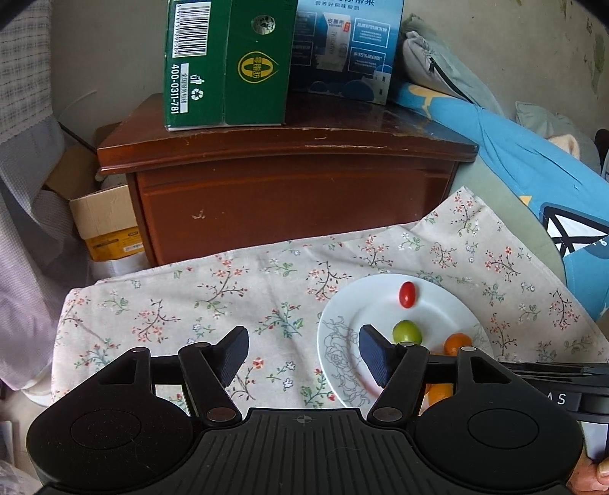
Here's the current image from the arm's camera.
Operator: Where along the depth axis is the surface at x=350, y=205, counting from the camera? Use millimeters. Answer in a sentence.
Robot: The estimated depth of the surface at x=350, y=205 from the camera is 366 millimeters.
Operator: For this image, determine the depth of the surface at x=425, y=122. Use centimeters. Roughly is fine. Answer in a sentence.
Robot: The distance from the camera to the surface at x=425, y=122 is 39 centimeters.
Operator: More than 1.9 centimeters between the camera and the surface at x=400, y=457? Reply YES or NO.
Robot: YES
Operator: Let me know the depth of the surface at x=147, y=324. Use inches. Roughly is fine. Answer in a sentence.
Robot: Seen from the camera, the surface at x=147, y=324 lies at a depth of 10 inches.
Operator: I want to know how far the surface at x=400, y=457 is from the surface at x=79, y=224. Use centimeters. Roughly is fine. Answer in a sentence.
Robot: The 3D distance between the surface at x=400, y=457 and the surface at x=79, y=224 comes to 49 centimeters.
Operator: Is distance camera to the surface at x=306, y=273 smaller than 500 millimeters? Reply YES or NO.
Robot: YES
